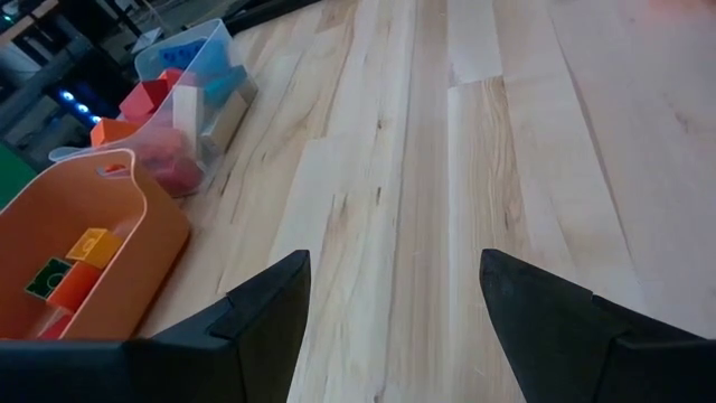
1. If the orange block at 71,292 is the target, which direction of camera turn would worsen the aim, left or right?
right
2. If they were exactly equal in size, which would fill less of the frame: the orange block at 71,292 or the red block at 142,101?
the red block
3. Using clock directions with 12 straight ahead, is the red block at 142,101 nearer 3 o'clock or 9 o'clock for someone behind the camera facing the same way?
9 o'clock
